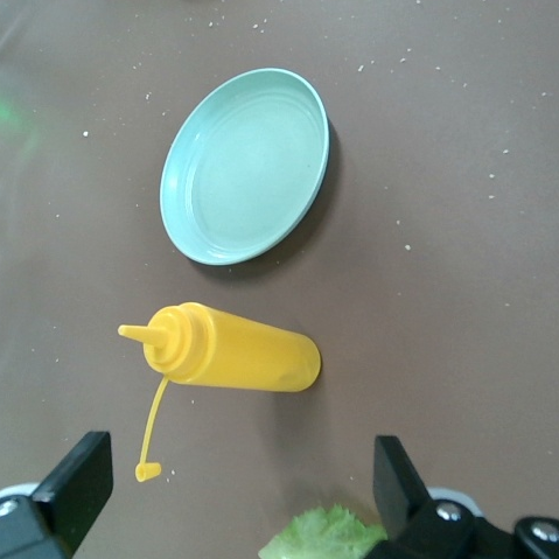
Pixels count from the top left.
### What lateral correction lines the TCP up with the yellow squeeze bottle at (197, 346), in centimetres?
left by 3.2 centimetres

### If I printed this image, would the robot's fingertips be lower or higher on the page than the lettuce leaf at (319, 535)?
higher

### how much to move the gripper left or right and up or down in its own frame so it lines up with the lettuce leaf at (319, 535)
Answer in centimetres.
right by 4.1 centimetres and down by 13.1 centimetres

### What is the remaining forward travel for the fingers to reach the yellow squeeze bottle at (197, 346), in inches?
approx. 3.5 inches

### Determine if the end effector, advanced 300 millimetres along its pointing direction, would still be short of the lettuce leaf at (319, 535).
no

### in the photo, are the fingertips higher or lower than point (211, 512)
higher

